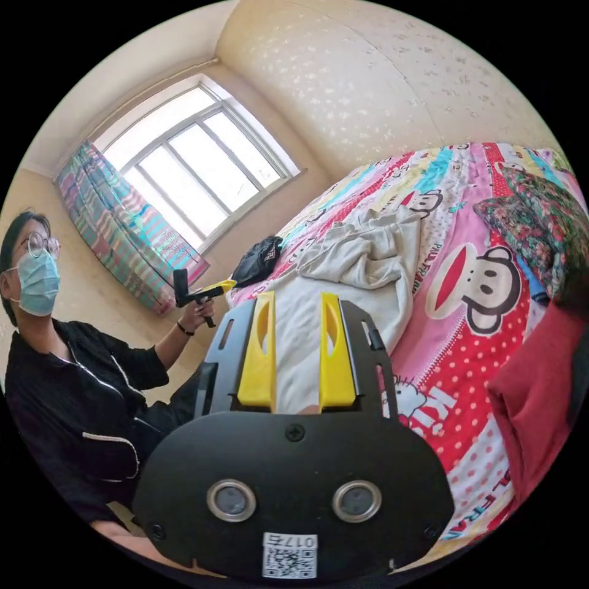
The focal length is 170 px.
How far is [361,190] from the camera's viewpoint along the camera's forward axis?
2.650ft

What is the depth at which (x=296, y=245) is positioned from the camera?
0.793m

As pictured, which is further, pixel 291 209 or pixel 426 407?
pixel 291 209

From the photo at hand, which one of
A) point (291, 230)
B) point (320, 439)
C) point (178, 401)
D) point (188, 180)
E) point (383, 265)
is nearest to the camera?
point (320, 439)

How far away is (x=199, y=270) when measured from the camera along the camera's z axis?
130.8cm

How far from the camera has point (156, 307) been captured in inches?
48.33

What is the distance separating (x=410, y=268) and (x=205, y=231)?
68.16 inches

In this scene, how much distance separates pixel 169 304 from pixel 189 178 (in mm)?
1216

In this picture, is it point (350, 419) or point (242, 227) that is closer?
point (350, 419)

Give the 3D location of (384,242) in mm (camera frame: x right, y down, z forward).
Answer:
(206, -136, 352)

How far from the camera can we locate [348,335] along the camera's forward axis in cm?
8.4

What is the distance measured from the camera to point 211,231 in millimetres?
1493

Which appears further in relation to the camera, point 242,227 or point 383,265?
point 242,227

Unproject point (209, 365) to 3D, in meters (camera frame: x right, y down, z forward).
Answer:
(-0.040, 0.030, 0.071)

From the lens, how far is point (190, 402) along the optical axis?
0.415 meters

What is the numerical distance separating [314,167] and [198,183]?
120.1 cm

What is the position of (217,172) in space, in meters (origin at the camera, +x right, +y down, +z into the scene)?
(-0.773, -1.287, 1.331)

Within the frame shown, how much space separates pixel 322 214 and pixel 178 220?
1.366 meters

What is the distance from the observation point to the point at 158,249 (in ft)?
3.505

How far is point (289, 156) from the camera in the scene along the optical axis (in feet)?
4.563

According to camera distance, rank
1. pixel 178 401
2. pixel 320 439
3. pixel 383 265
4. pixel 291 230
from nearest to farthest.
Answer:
pixel 320 439 < pixel 383 265 < pixel 178 401 < pixel 291 230

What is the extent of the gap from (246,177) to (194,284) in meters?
1.203

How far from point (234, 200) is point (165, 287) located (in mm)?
1062
